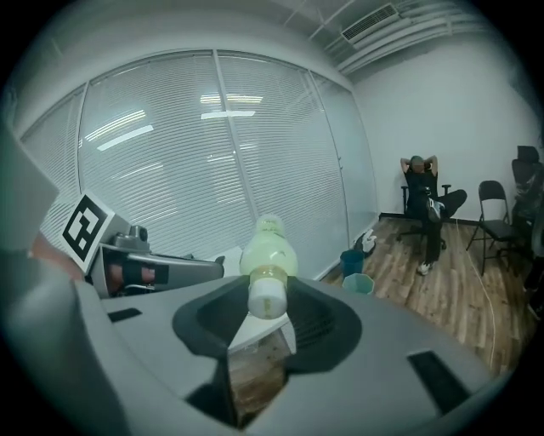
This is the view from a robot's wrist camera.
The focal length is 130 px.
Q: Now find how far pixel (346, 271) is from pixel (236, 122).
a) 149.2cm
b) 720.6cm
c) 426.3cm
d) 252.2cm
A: a)
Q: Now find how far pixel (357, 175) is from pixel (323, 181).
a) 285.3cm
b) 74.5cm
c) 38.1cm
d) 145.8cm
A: b)
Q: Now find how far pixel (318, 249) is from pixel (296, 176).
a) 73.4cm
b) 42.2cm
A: a)
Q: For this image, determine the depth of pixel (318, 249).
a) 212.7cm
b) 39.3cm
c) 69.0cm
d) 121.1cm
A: d)
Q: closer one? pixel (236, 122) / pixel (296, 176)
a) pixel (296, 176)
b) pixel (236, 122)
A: b)
